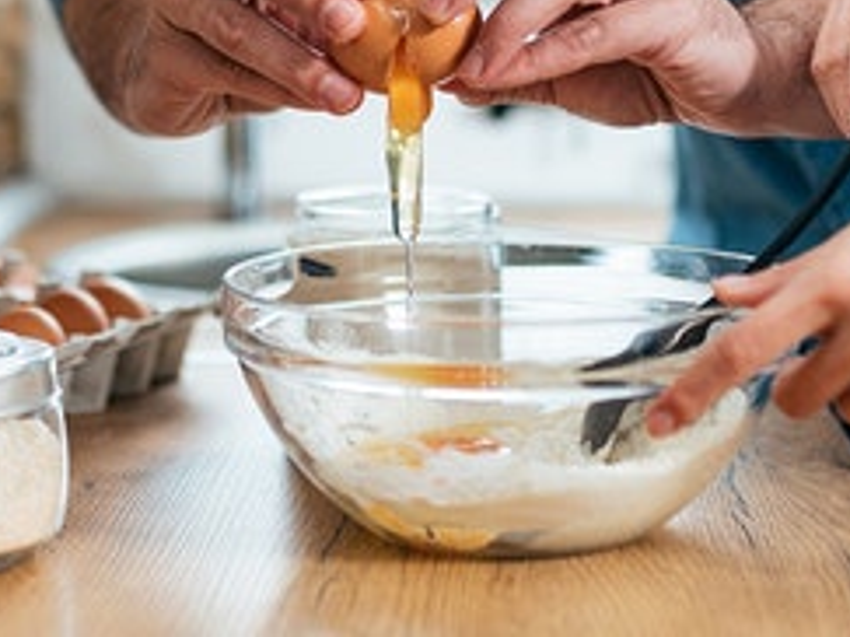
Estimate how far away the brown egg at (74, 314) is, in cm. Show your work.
Edges: (55, 285), (98, 334)
Physical size ≈ 3.6 cm
Apparent size = sqrt((98 - 55)^2 + (334 - 285)^2) = 65 px
Focal length ≈ 2020 px
Depth = focal length * physical size / apparent size = 2020 * 3.6 / 65 = 111.9 cm
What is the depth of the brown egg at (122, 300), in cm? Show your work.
Edges: (93, 274), (140, 320)
Physical size ≈ 3.9 cm
Apparent size = sqrt((140 - 93)^2 + (320 - 274)^2) = 66 px
Depth = focal length * physical size / apparent size = 2020 * 3.9 / 66 = 119.4 cm
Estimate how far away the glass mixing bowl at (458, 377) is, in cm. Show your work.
Edges: (257, 404), (765, 391)
Physical size ≈ 21.5 cm
Apparent size = sqrt((765 - 257)^2 + (404 - 391)^2) = 508 px
Depth = focal length * physical size / apparent size = 2020 * 21.5 / 508 = 85.5 cm
